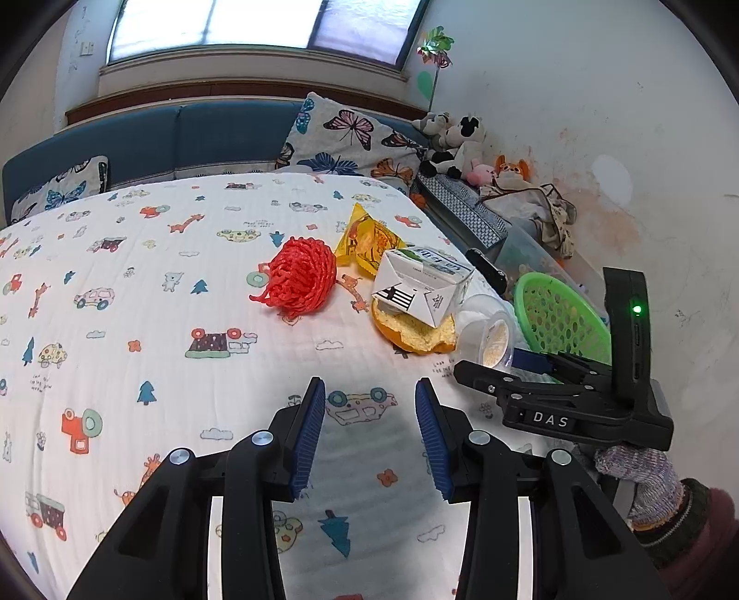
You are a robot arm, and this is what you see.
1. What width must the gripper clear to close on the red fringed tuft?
5.3 cm wide.
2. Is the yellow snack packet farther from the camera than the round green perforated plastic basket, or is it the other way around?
The round green perforated plastic basket is further away.
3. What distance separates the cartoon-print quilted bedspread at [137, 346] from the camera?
Close to 16.7 cm.
